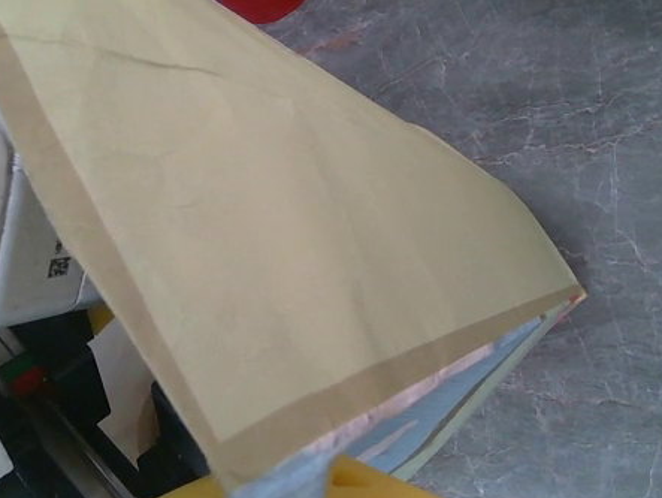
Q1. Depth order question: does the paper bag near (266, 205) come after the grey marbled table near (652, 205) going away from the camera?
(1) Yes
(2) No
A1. 2

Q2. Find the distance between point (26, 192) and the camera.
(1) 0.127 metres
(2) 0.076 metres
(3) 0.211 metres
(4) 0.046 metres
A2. 2

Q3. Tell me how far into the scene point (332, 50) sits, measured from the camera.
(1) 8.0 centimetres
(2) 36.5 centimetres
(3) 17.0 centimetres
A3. 2

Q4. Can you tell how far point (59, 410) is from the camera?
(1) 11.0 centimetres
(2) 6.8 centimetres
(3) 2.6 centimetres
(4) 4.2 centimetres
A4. 1

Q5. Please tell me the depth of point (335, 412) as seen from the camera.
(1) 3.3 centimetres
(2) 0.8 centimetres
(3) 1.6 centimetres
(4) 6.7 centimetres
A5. 4

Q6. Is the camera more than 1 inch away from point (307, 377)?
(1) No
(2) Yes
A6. 2

